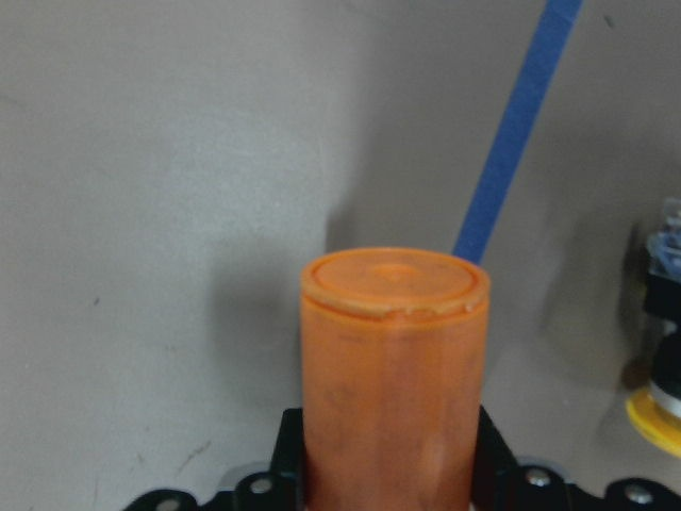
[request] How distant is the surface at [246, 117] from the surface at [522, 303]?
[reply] ~0.107 m
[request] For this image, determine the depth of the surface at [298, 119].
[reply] ~0.146 m
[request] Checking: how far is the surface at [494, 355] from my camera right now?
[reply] ~0.170 m
